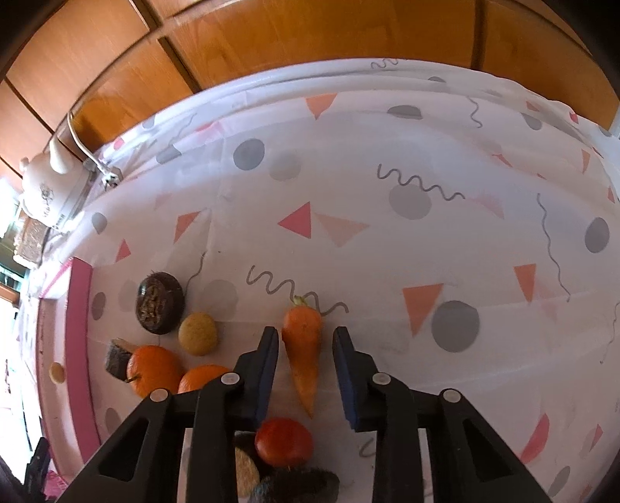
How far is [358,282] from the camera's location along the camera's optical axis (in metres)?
0.135

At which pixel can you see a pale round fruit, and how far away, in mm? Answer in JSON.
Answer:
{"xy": [198, 333], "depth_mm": 126}

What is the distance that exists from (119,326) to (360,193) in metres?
0.230

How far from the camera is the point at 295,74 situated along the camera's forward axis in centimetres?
20.9

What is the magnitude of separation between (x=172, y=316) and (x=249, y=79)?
0.280 m

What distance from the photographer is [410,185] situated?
150mm

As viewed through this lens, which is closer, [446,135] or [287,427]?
[287,427]

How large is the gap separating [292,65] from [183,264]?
257 mm

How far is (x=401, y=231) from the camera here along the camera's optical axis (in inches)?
5.51

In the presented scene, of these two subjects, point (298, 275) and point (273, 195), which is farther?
point (273, 195)

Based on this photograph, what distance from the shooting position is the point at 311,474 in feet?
0.266

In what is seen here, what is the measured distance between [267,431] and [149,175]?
255 millimetres

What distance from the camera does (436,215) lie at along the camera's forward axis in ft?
0.452

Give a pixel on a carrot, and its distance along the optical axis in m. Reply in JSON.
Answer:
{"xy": [303, 344], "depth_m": 0.115}

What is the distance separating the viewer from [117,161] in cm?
29.1

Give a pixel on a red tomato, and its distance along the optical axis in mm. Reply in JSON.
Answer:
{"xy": [284, 441], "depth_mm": 92}

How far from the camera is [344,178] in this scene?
16.3cm

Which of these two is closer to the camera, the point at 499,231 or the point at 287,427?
the point at 287,427

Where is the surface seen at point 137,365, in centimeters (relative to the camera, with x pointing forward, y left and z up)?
(11.0, 10.2, -5.8)

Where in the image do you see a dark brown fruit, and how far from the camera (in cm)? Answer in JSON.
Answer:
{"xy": [159, 301], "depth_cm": 13.8}

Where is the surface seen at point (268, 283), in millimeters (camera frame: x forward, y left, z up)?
(148, 23, -8)
